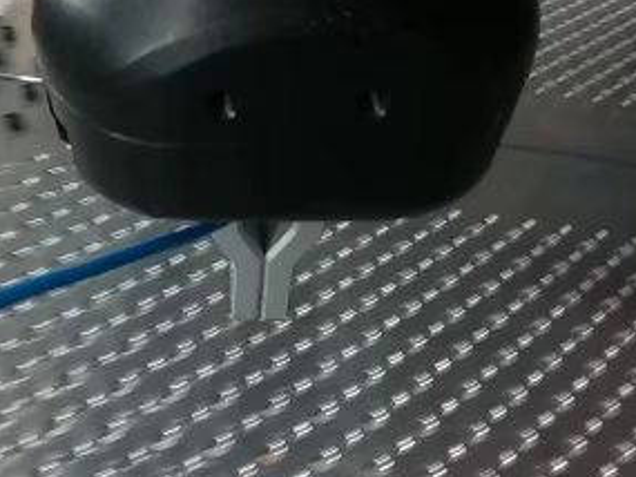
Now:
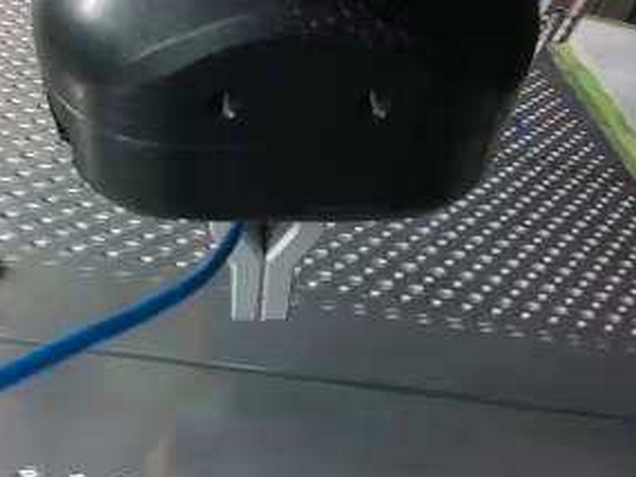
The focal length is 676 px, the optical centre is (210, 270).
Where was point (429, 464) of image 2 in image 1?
out of view
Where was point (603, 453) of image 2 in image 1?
out of view
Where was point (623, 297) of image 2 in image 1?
out of view
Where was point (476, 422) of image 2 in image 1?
out of view
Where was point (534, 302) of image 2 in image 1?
out of view
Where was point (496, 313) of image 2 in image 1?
out of view
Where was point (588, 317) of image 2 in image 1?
out of view
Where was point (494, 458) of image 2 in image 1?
out of view
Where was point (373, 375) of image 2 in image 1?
out of view
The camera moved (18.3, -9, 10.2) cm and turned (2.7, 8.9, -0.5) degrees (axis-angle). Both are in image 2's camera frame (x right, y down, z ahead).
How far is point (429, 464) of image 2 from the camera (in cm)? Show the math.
Match in image 1: out of view, so can't triangulate
Depth by eye ≈ 32.6 cm
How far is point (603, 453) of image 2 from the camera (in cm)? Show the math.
Match in image 1: out of view, so can't triangulate
Depth by eye ≈ 35.7 cm
